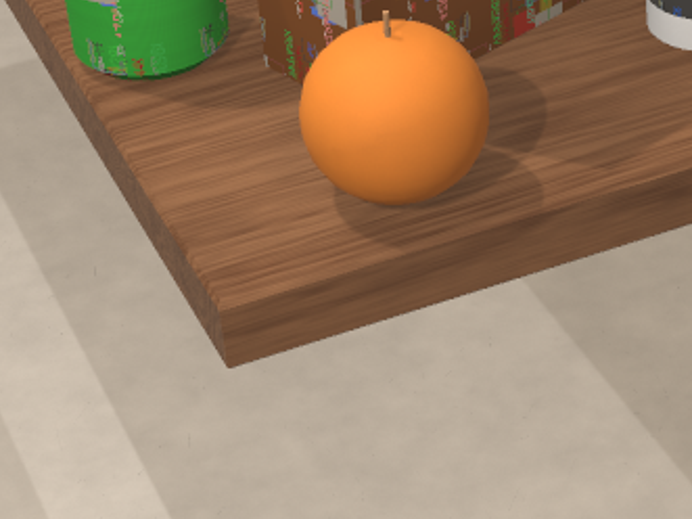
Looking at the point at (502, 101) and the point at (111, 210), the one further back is the point at (111, 210).
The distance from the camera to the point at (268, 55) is 0.975 m.
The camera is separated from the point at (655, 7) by 0.966 m.
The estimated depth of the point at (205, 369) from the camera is 2.244 m.
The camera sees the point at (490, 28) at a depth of 0.969 m.
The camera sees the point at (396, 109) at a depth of 0.844 m.
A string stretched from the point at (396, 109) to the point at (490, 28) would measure 0.139 m.
